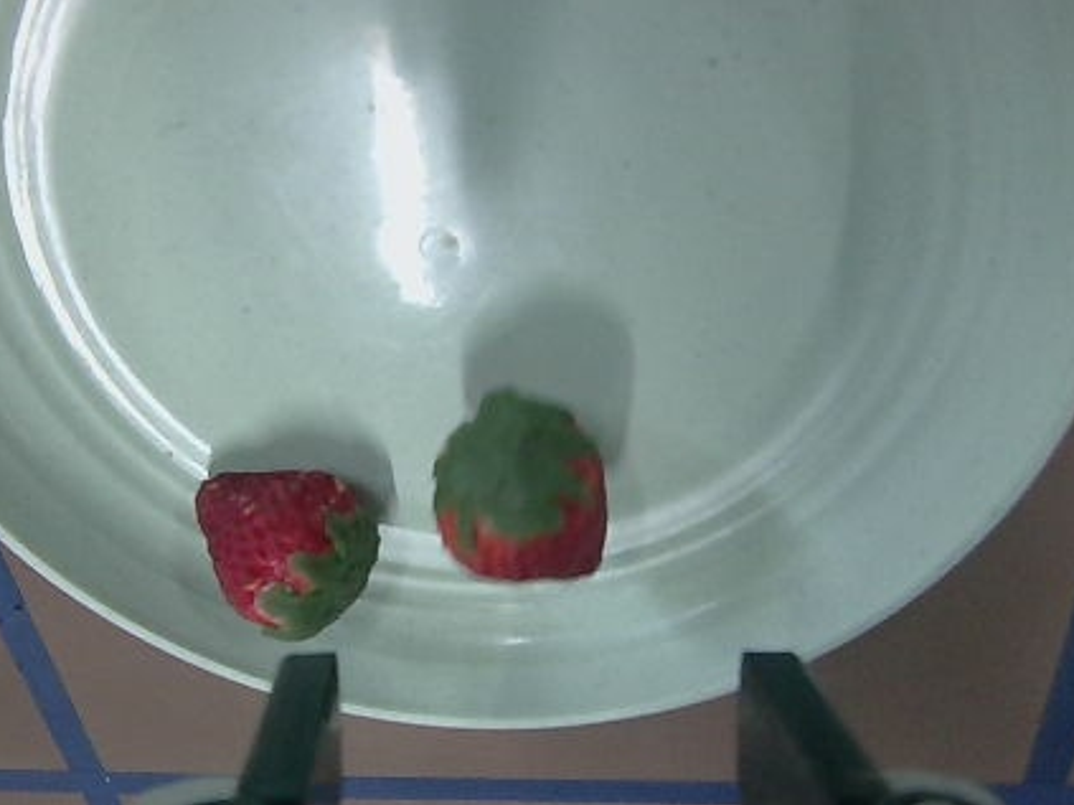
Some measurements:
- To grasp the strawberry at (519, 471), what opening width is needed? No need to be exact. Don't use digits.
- three centimetres
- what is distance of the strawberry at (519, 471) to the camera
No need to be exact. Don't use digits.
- twenty centimetres
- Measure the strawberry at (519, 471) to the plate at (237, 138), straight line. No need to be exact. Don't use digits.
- seven centimetres
